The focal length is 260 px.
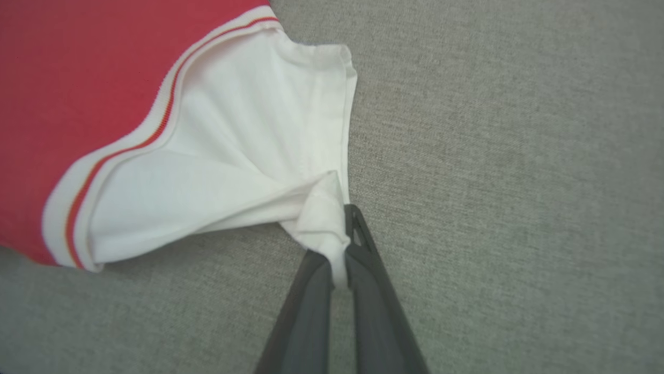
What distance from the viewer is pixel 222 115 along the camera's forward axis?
0.127m

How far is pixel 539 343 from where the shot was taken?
0.100 m

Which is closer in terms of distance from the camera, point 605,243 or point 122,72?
point 605,243

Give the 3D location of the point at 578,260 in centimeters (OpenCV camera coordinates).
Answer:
(10.8, 3.2, 11.2)

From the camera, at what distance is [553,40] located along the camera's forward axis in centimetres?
14.0

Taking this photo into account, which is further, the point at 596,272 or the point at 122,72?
the point at 122,72

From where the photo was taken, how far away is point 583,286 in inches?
4.28

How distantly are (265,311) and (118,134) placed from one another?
0.360 ft

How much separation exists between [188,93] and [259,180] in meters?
0.060

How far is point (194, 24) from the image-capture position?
14.2 cm

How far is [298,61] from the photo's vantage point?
0.438 feet

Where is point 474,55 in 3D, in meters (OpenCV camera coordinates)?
(0.075, -0.069, 0.136)

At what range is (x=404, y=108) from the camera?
0.128 meters

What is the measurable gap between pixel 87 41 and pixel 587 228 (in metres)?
0.275

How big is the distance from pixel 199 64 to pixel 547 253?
186 mm

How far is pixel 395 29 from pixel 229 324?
16.7 centimetres

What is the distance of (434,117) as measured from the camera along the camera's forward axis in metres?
0.125

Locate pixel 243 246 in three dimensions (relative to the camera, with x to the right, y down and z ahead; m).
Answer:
(-0.040, 0.027, 0.119)

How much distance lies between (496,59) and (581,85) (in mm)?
46

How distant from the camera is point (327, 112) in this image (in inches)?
5.04
